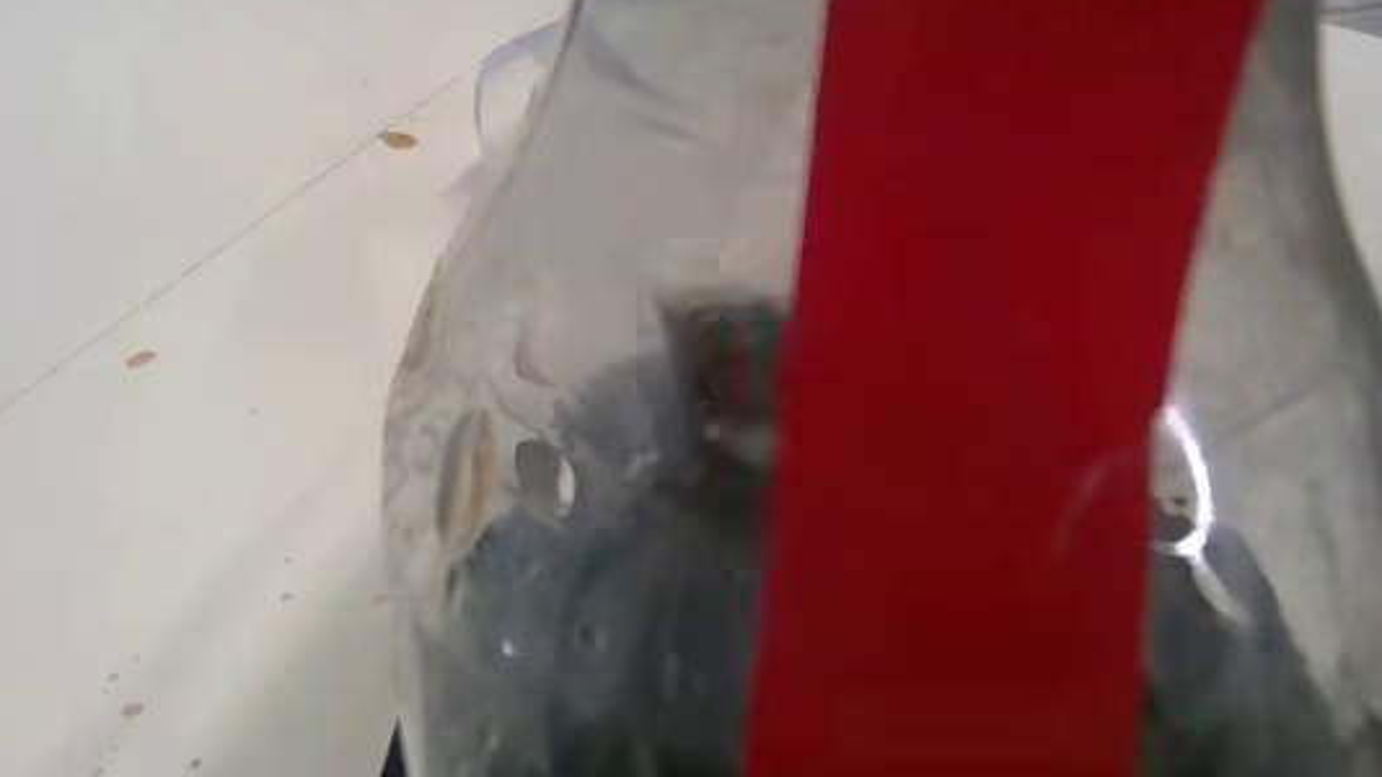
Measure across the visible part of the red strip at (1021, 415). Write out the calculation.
True size: about 2.5 cm
Endpoints: (791, 387), (1150, 432)
Size in the image = sqrt((1150 - 791)^2 + (432 - 387)^2) = 362 px
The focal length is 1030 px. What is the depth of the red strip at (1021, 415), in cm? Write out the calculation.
Distance = focal length * true size / size in the image = 1030 * 2.5 / 362 = 7.1 cm
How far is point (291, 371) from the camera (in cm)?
25.9
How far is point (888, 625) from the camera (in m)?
0.069
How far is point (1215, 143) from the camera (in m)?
0.075
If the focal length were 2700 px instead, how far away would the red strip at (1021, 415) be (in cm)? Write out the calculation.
Distance = focal length * true size / size in the image = 2700 * 2.5 / 362 = 18.6 cm
